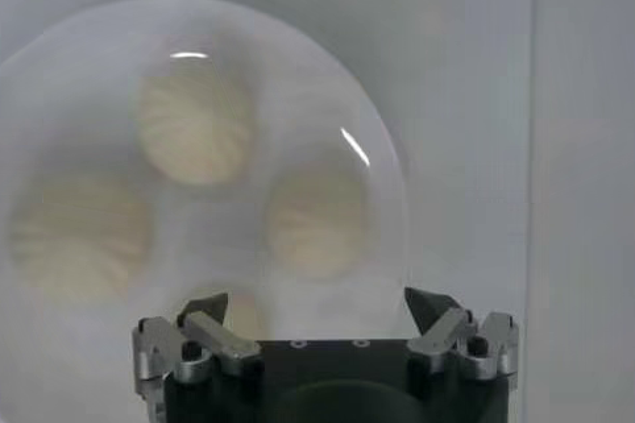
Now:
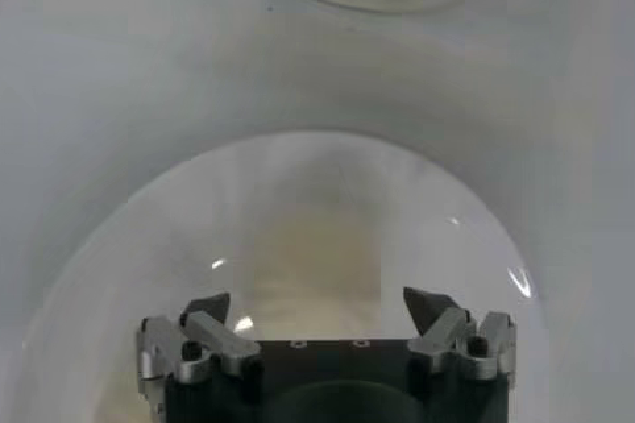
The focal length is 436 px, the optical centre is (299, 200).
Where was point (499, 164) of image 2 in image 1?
[359, 43]
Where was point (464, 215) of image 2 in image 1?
[323, 72]
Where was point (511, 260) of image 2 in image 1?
[366, 110]
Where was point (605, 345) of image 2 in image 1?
[461, 197]
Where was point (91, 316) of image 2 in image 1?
[1, 145]
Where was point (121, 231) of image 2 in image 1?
[23, 71]
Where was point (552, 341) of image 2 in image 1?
[415, 192]
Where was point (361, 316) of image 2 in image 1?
[245, 162]
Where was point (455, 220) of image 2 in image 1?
[316, 77]
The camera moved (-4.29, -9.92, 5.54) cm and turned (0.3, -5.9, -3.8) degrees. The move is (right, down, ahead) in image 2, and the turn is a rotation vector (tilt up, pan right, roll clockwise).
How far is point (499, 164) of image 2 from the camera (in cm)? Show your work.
Match in image 1: (359, 43)
Lens distortion: small
With the camera's turn undone = (359, 43) rotated by (-0.3, 5.9, 3.8) degrees = (416, 48)
Shift in y = 48 − 164 = -116 px
Pixels from centre = 48 − 200 = -152 px
Depth = (focal length × move down − pixels from centre × move ahead) ÷ shift = (436 × (-9.92) − (-152) × 5.54) ÷ (-116) = (-4325.12 − (-842.08)) ÷ (-116) = -3483.04 ÷ (-116) = 30.0 cm
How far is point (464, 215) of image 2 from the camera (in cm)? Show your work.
Match in image 1: (323, 72)
Lens distortion: small
With the camera's turn undone = (323, 72) rotated by (-0.3, 5.9, 3.8) degrees = (377, 76)
Shift in y = 76 − 215 = -139 px
Pixels from centre = 76 − 200 = -124 px
Depth = (focal length × move down − pixels from centre × move ahead) ÷ shift = (436 × (-9.92) − (-124) × 5.54) ÷ (-139) = (-4325.12 − (-686.96)) ÷ (-139) = -3638.16 ÷ (-139) = 26.2 cm
